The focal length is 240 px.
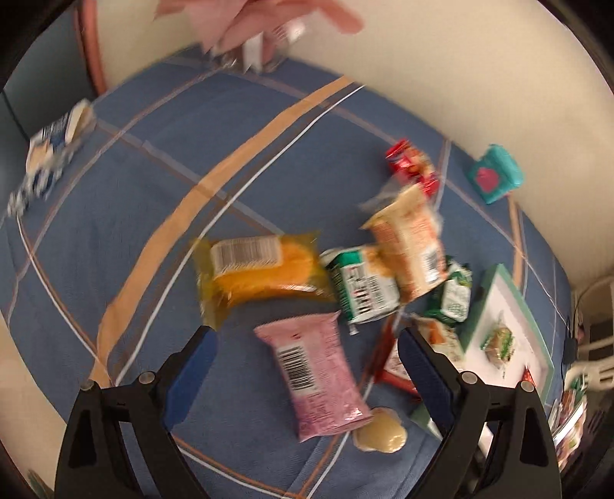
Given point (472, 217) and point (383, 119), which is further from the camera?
point (383, 119)

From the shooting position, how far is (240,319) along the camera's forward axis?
18.6 cm

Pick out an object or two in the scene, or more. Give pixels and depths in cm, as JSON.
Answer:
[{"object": "matt woven checked cloth", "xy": [134, 215], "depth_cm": 19.3}, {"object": "pink snack packet", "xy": [321, 369], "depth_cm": 15.5}, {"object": "orange cake packet", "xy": [257, 269], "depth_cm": 15.9}]

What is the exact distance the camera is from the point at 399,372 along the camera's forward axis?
175 mm

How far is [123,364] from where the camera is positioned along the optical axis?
14.7cm

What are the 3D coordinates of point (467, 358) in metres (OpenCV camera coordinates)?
(0.190, 0.112, 0.213)

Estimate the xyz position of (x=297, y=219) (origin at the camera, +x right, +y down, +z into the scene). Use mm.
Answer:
(-8, -43, 227)

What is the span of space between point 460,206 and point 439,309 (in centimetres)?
18.0

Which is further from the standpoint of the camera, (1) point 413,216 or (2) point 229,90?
(2) point 229,90

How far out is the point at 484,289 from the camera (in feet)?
0.764

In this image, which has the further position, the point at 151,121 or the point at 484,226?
the point at 484,226

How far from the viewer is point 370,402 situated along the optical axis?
0.601ft

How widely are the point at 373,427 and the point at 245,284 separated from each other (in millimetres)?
159

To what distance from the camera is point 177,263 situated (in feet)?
0.622

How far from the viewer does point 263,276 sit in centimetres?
16.0

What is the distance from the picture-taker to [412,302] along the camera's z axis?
0.224m

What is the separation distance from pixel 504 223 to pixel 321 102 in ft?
1.253

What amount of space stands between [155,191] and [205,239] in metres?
0.087
